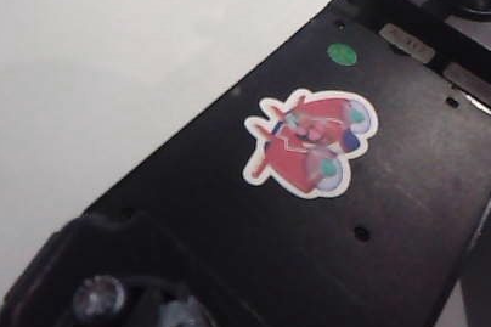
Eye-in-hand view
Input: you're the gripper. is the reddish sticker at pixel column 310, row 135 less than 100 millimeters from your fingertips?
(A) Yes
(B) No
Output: A
